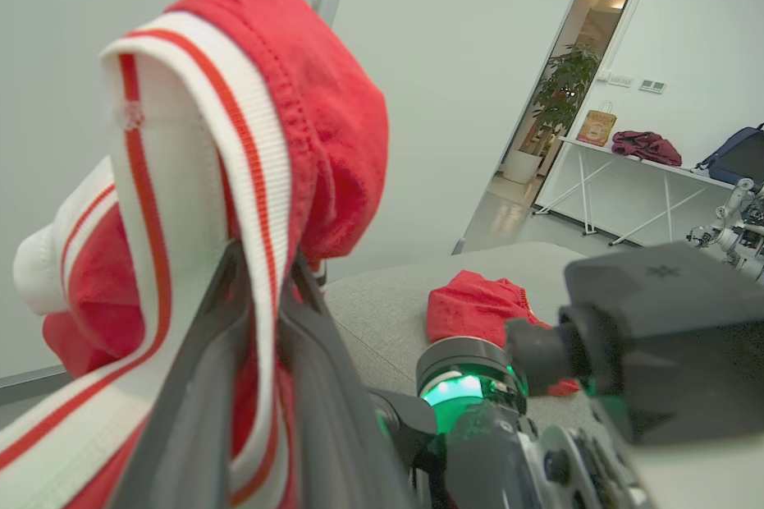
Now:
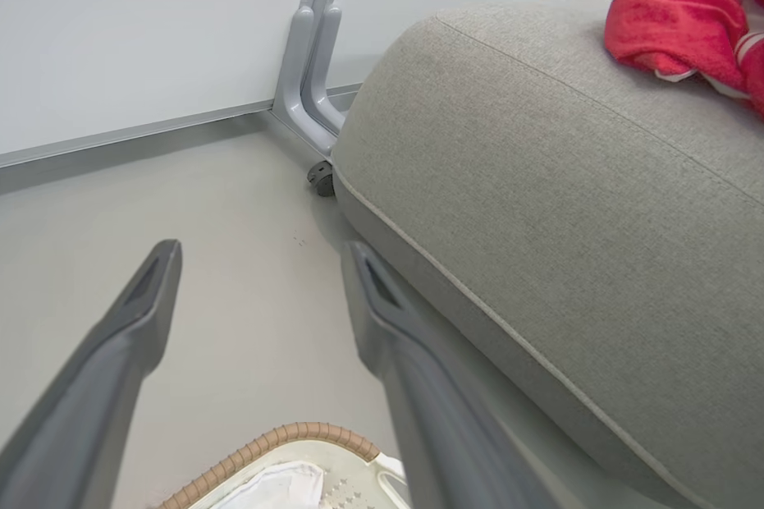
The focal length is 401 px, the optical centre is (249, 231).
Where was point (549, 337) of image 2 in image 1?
out of view
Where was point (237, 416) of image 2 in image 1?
out of view
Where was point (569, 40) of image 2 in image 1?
[398, 326]
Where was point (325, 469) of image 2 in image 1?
out of view
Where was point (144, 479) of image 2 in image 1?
out of view
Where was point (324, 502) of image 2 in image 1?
out of view
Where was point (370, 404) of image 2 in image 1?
out of view
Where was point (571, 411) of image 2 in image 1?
out of view
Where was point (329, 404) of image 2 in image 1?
out of view
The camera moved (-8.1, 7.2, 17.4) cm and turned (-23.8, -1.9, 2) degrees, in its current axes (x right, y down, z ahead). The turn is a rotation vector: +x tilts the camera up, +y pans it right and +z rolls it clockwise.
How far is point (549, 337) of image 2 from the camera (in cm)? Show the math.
In image 1: out of view, so can't triangulate
Estimated depth: about 38.0 cm
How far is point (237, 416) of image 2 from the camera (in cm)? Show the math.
In image 1: out of view, so can't triangulate
Estimated depth: about 41.7 cm
